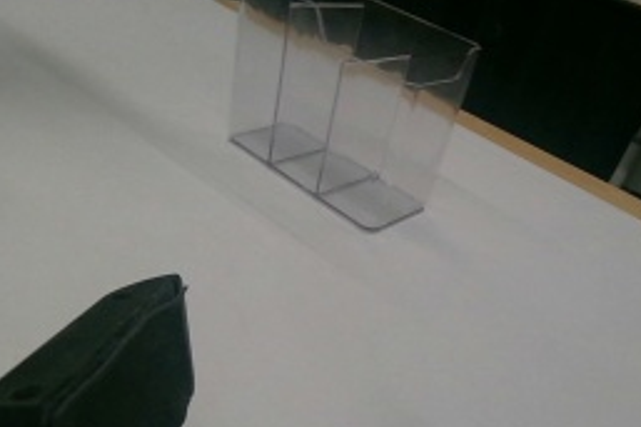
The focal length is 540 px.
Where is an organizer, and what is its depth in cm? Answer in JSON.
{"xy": [352, 73], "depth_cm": 26.5}
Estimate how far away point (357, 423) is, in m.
0.200
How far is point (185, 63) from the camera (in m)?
0.436
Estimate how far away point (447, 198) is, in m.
0.363
